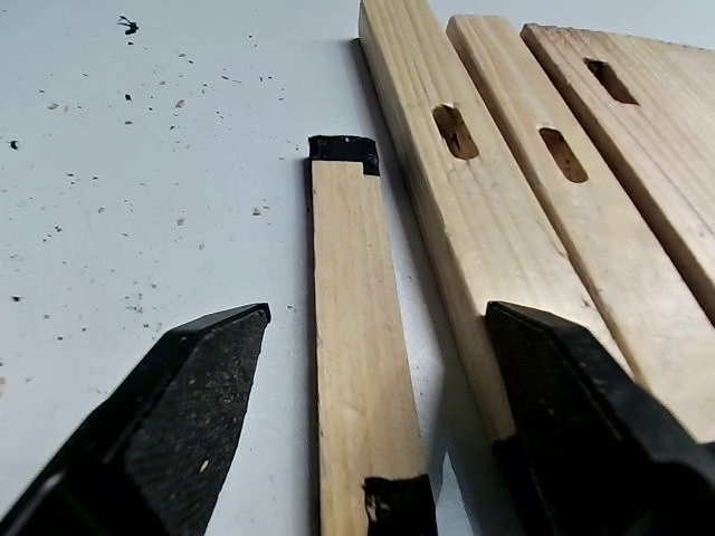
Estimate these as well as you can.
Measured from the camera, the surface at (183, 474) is 6 centimeters away.
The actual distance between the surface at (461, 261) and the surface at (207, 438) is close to 8 centimeters.
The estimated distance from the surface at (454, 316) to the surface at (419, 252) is 3 centimeters.
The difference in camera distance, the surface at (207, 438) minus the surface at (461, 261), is -4 centimeters.
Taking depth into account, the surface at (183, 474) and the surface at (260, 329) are 4 centimeters apart.
